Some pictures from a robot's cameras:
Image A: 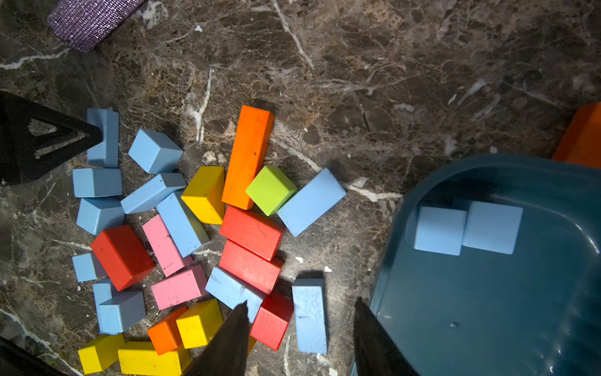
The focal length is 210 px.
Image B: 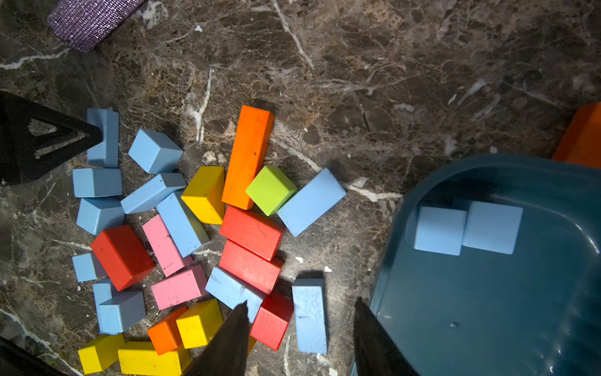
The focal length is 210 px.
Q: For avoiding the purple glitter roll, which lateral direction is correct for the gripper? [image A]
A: right
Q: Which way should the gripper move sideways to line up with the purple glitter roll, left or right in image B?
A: left
